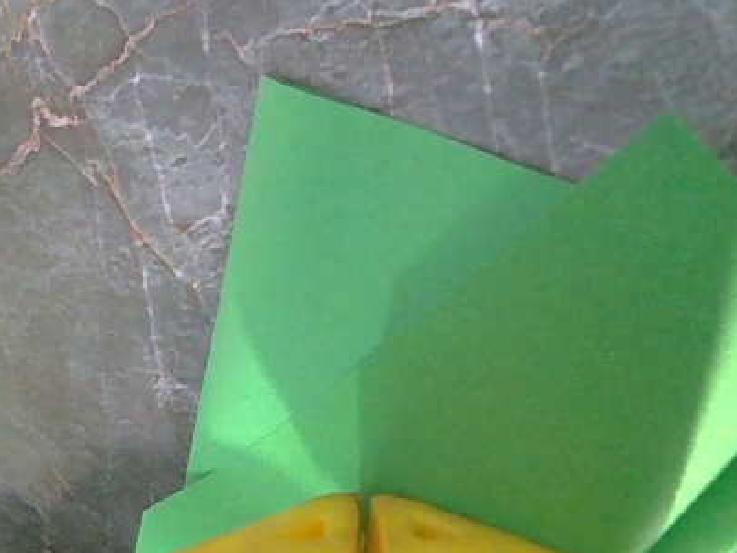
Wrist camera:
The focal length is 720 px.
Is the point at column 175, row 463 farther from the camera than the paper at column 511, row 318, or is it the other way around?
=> the point at column 175, row 463
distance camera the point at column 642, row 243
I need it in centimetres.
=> approx. 6.4 cm
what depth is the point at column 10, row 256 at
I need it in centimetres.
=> approx. 14.1 cm
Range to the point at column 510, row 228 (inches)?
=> approx. 3.0 in
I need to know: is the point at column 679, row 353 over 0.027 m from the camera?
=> yes
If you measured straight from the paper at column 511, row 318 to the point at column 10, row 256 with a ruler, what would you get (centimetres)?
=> approx. 10.9 cm
